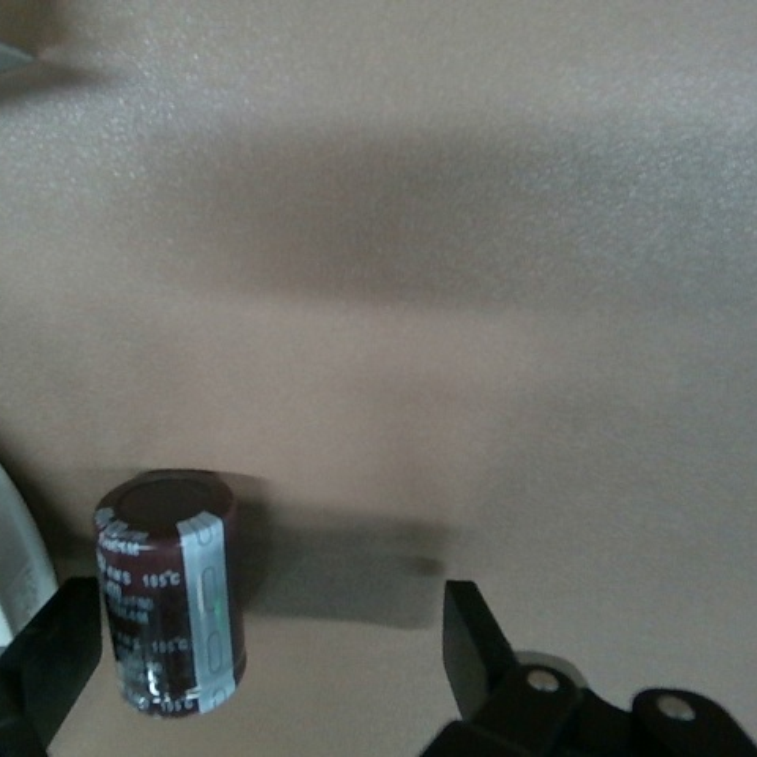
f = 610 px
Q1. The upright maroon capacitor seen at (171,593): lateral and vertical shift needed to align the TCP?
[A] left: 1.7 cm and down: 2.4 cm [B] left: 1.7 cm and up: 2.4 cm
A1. [B]

